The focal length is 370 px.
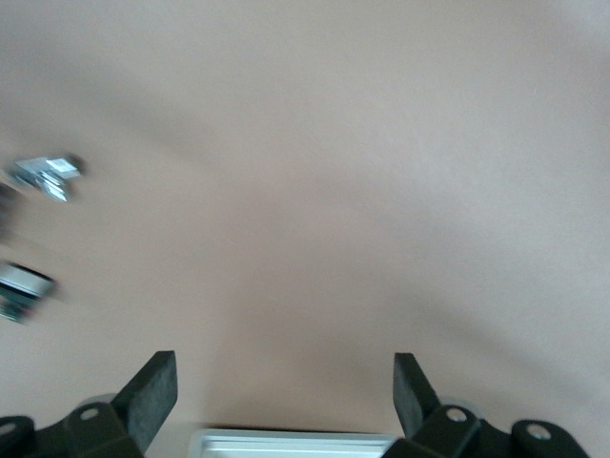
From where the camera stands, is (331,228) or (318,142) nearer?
(318,142)

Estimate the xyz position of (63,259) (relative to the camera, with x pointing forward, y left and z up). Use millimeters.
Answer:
(393, 263, -28)

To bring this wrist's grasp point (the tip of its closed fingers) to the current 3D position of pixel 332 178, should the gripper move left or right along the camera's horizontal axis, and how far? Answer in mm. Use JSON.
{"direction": "right", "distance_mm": 36}

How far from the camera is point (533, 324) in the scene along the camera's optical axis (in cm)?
49.2

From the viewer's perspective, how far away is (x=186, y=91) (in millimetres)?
343

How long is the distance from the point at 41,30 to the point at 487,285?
0.533 metres

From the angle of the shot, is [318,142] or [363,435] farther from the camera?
[363,435]

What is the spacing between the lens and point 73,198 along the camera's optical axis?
0.370 meters

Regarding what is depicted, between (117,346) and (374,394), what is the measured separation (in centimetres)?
34.1

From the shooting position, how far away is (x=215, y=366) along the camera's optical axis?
468 millimetres

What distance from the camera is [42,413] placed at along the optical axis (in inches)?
18.47

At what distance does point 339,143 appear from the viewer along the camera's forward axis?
0.376 meters

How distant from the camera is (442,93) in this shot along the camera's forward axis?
1.201 feet

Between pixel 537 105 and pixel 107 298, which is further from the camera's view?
pixel 107 298

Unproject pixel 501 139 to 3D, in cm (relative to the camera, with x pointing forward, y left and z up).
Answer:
(39.1, -20.6, 9.9)

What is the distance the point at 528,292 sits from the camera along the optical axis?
0.470 metres

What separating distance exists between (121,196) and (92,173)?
0.033 m

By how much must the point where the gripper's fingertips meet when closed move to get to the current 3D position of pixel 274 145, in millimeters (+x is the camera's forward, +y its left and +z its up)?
(206, 23, 150)

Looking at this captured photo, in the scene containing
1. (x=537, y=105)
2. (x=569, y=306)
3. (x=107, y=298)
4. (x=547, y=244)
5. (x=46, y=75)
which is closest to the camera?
(x=46, y=75)

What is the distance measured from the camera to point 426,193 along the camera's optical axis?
0.405m

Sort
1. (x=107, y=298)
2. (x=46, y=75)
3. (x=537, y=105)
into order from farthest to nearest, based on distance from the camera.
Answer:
(x=107, y=298), (x=537, y=105), (x=46, y=75)

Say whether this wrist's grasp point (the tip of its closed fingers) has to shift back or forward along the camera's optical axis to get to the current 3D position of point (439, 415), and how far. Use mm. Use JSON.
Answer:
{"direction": "back", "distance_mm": 58}

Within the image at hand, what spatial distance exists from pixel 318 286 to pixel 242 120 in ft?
0.671

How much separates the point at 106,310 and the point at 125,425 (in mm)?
361

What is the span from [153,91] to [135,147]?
0.187 ft

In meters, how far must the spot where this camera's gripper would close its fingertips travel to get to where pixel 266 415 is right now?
0.396

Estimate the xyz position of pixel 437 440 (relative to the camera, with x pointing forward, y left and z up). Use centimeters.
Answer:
(9.2, -3.2, -5.2)
